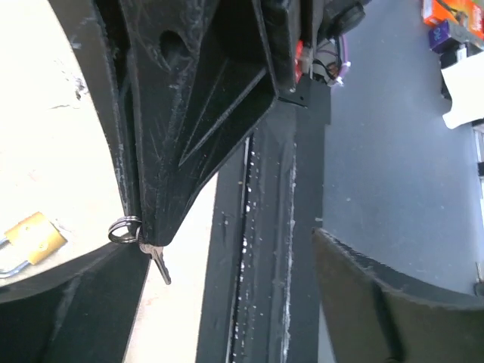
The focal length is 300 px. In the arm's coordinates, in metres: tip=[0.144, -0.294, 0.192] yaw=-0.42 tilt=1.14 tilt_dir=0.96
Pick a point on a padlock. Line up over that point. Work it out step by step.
Padlock: at (34, 234)
Where the gripper would land: (169, 247)
Offset right in the image ≈ -0.120 m
Offset up in the image ≈ 0.008 m
Image right, in the arm's axes = (cos(yaw), sin(yaw)) = (cos(-0.42), sin(-0.42)) = (0.913, -0.408)
Image up, in the arm's axes = (-sin(yaw), cos(yaw)) = (0.408, 0.913)
Move = offset right × image right + offset up × image up = -0.120 × (0.913, -0.408) + 0.008 × (0.408, 0.913) = (-0.106, 0.056) m
Target = tip + move = (0.144, -0.294) + (-0.106, 0.056) = (0.038, -0.238) m
Distance to move = √((-0.106)² + 0.056²) = 0.120 m
Lined up already (within 0.02 m)? 0.120 ≥ 0.02, so no
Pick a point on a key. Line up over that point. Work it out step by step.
Key: at (155, 251)
Where the gripper would land: (169, 247)
Offset right in the image ≈ -0.037 m
Offset up in the image ≈ -0.011 m
Image right, in the arm's axes = (cos(yaw), sin(yaw)) = (cos(-0.42), sin(-0.42)) = (0.913, -0.408)
Image up, in the arm's axes = (-sin(yaw), cos(yaw)) = (0.408, 0.913)
Move = offset right × image right + offset up × image up = -0.037 × (0.913, -0.408) + (-0.011) × (0.408, 0.913) = (-0.038, 0.005) m
Target = tip + move = (0.144, -0.294) + (-0.038, 0.005) = (0.106, -0.289) m
Distance to move = √((-0.038)² + 0.005²) = 0.038 m
Lined up already (within 0.02 m)? 0.038 ≥ 0.02, so no
